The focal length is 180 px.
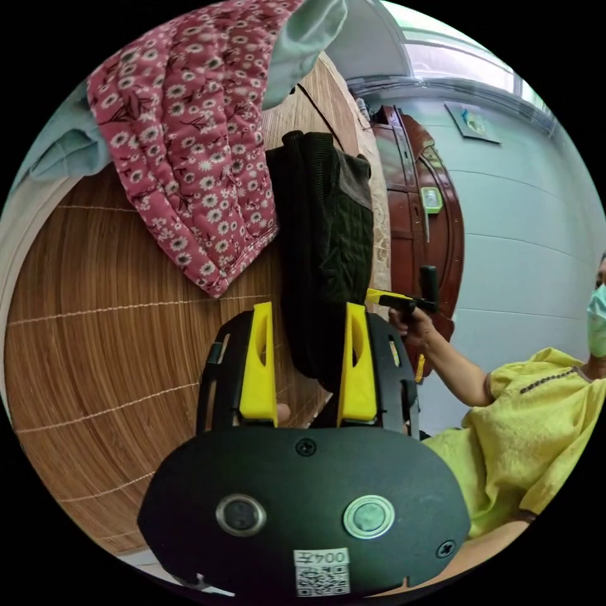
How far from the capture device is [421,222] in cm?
87.7

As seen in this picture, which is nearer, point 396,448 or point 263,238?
point 396,448

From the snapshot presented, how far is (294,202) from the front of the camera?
0.169m

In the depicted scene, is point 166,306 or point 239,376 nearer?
point 239,376

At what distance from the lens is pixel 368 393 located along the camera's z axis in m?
0.066

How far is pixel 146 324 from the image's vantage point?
89 millimetres

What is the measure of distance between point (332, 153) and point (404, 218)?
99.1 cm

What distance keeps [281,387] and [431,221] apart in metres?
1.289

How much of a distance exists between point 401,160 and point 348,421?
1.450 meters

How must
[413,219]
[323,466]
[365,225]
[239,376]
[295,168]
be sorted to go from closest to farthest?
[323,466] → [239,376] → [295,168] → [365,225] → [413,219]

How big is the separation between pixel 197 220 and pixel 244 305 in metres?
0.093

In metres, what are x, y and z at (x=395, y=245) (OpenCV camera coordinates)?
(0.537, -0.372, 0.940)

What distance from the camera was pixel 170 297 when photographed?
10.4 cm

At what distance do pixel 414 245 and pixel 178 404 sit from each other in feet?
3.917

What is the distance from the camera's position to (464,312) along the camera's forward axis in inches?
38.12

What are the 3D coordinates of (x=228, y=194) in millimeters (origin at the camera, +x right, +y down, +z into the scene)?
(-53, -79, 102)

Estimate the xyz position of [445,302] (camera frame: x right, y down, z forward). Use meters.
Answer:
(0.931, -0.043, 0.960)

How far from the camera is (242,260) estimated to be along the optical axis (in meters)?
0.140

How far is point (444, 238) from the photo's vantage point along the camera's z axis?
2.965ft

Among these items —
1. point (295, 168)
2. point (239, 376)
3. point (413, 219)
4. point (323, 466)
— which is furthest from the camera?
point (413, 219)

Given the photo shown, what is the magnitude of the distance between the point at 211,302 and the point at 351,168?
32.8cm

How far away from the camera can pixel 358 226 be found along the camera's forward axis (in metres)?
0.277

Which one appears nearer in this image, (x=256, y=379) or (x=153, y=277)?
(x=256, y=379)
